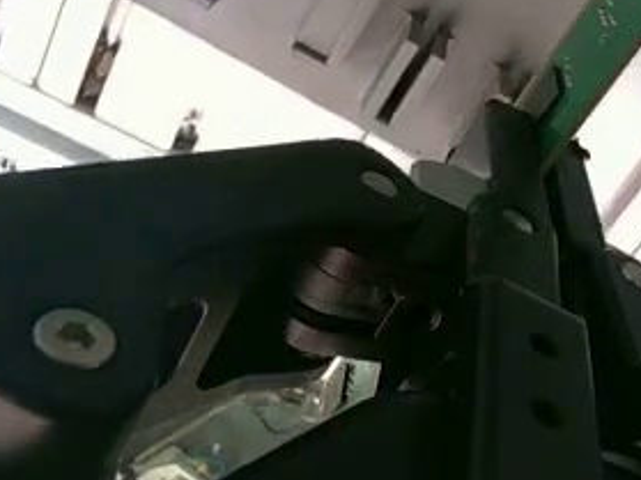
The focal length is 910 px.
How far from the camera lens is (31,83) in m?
0.365

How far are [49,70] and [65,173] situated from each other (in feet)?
0.923

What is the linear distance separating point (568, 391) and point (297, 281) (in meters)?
0.038

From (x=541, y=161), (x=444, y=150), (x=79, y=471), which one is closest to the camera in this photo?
(x=79, y=471)

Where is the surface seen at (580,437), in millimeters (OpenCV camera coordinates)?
(24, 18, 82)

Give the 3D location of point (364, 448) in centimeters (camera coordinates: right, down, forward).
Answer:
(0.4, 1.9, 8.3)

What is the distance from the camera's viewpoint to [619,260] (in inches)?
5.14

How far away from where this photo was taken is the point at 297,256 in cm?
11.0

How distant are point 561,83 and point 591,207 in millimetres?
25

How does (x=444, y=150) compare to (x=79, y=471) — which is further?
(x=444, y=150)

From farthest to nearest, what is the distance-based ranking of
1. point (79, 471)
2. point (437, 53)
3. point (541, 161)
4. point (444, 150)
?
point (444, 150), point (437, 53), point (541, 161), point (79, 471)

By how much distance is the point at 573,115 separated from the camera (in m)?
0.152

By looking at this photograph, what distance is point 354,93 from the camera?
332 mm

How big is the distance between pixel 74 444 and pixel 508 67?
26.8cm

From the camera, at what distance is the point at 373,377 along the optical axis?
11.9 centimetres

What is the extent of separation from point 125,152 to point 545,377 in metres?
0.306

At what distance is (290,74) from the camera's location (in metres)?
0.333

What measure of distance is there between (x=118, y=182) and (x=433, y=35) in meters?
0.233

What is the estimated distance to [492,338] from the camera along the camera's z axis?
90mm

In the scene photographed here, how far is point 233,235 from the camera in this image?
0.098 meters

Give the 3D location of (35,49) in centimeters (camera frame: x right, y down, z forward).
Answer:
(-10.5, -7.1, 35.7)

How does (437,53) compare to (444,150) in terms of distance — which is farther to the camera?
(444,150)

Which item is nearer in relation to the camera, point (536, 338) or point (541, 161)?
point (536, 338)
